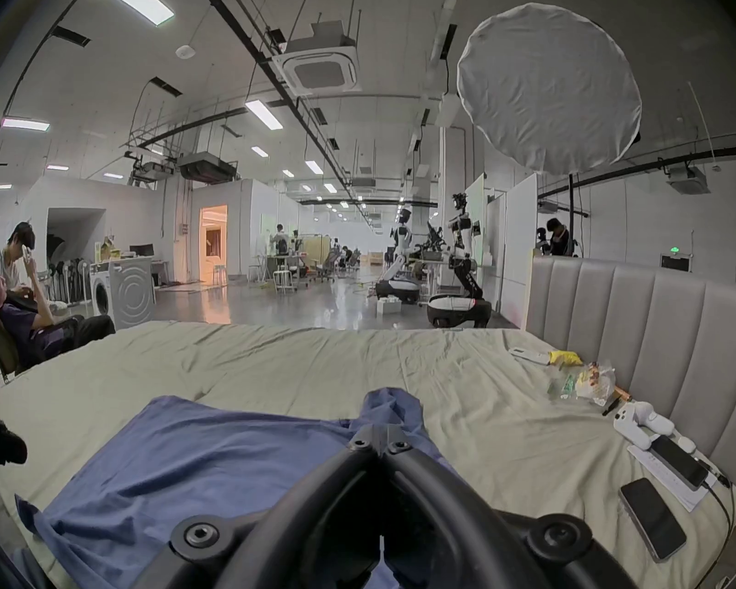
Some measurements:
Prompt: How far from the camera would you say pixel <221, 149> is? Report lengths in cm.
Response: 588

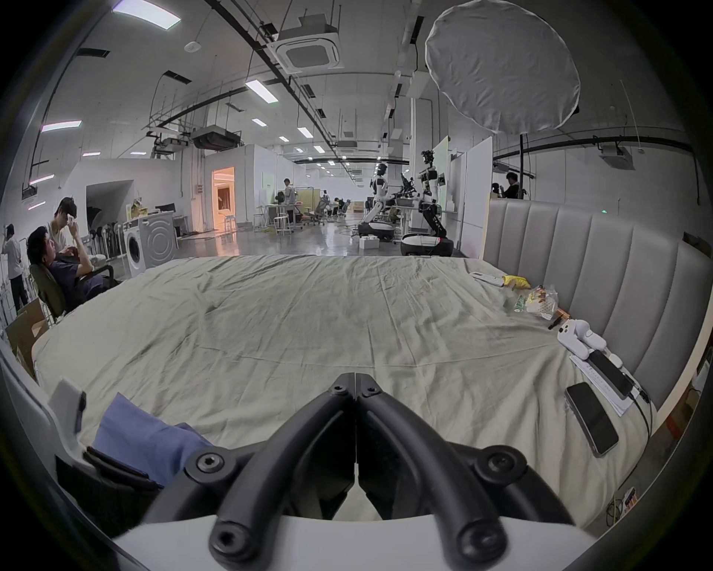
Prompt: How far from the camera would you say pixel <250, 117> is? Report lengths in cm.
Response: 503

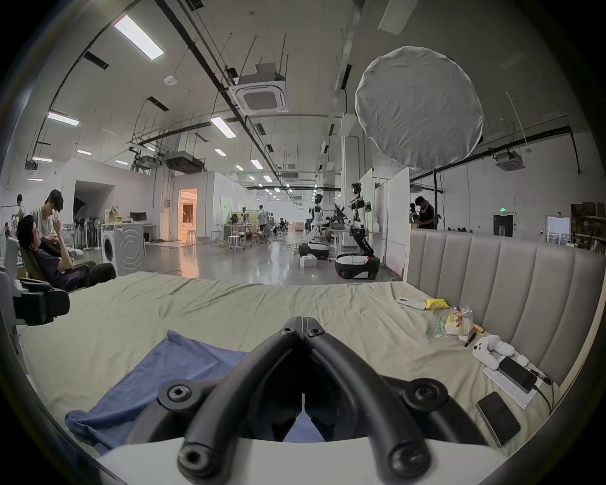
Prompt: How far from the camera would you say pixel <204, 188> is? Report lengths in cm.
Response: 645

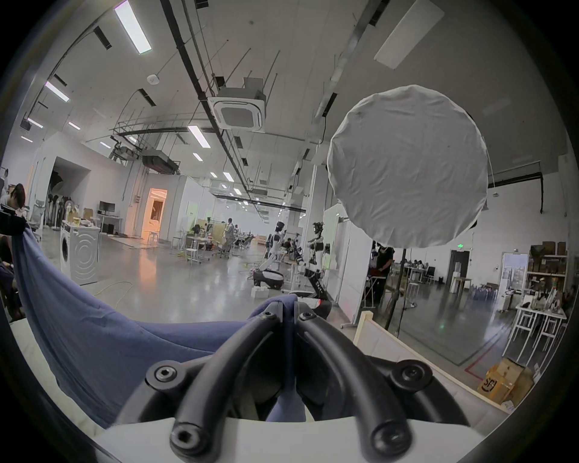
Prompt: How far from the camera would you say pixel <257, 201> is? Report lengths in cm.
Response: 674

